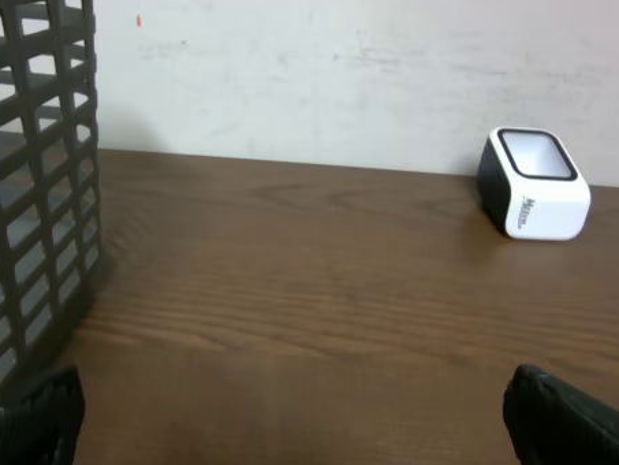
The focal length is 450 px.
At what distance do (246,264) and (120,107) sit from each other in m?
0.320

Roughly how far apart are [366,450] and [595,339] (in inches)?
8.83

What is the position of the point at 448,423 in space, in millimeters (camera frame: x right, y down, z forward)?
(89, 123, 288)

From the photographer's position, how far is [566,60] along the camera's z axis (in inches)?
21.62

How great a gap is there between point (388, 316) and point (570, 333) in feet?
0.490

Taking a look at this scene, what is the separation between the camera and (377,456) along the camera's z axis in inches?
10.39

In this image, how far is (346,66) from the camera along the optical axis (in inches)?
21.54

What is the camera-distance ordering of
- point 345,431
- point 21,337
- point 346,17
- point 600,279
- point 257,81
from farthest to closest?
1. point 257,81
2. point 346,17
3. point 600,279
4. point 345,431
5. point 21,337

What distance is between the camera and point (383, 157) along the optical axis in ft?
2.007

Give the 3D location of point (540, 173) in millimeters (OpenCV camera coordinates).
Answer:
(241, -62, 471)

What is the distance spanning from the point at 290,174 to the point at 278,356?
0.310 meters

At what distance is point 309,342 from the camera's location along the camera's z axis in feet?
1.100

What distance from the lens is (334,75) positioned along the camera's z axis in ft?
1.814

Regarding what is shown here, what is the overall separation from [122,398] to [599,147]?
25.48 inches

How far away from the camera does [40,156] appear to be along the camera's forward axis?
8.81 inches

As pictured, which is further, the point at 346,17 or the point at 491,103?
the point at 491,103

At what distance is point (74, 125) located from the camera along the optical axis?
0.261m

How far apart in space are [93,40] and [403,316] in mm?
302

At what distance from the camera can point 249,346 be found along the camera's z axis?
0.327 metres

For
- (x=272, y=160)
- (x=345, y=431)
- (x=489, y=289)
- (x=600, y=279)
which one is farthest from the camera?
(x=272, y=160)

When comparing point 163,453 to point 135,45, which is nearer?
point 163,453

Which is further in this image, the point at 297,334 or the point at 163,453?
the point at 297,334

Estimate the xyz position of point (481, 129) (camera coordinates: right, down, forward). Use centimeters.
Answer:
(22.6, -13.6, 59.2)
